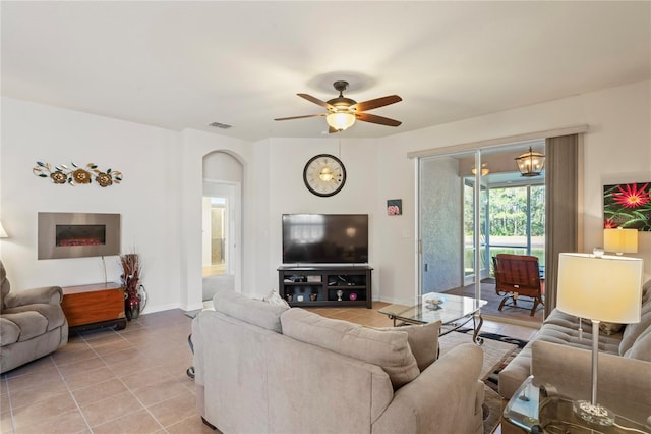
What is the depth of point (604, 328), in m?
2.846
